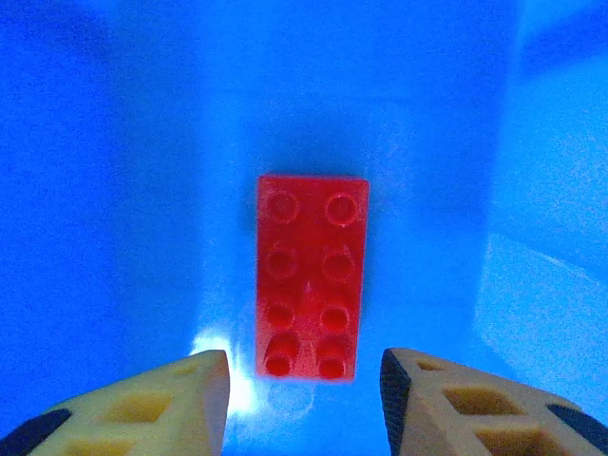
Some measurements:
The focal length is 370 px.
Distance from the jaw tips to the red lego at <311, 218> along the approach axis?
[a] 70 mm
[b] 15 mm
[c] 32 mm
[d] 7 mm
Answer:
c
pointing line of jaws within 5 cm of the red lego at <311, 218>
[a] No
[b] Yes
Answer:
b
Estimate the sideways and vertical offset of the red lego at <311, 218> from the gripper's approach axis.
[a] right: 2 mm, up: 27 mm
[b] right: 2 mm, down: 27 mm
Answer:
a
